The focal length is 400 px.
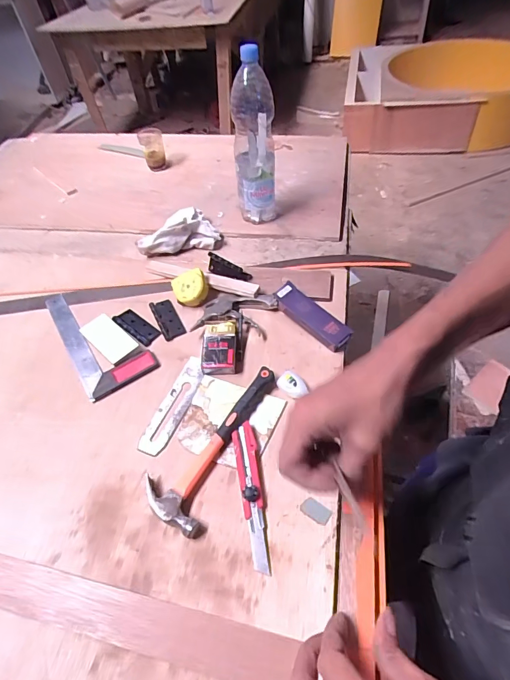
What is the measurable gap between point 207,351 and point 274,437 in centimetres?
18.6

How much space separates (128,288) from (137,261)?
0.294 ft

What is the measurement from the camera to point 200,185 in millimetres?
1096

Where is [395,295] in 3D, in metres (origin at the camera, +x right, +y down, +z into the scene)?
(0.692, -0.217, 1.947)

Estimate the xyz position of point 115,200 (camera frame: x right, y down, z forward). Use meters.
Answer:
(-0.381, -0.380, 1.084)

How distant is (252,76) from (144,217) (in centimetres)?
42.4

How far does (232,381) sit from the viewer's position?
0.672 m

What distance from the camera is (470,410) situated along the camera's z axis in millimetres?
1054

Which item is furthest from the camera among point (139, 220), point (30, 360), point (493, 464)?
point (139, 220)

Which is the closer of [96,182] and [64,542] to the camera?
[64,542]

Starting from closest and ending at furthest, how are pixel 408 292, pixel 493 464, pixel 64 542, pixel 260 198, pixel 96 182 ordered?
pixel 493 464, pixel 64 542, pixel 260 198, pixel 96 182, pixel 408 292

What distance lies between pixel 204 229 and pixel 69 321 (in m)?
0.345

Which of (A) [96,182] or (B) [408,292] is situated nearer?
(A) [96,182]

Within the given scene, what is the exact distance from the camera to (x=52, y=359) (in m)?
0.736

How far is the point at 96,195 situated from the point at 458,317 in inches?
42.49

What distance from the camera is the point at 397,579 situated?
642 millimetres

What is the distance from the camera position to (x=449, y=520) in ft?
1.367

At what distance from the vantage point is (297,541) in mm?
511

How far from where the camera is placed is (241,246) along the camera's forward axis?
918 mm

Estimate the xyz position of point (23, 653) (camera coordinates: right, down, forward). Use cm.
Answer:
(-26.6, 36.0, 45.6)

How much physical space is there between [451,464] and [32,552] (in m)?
0.549

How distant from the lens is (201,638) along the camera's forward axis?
451mm

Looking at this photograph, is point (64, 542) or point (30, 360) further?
point (30, 360)
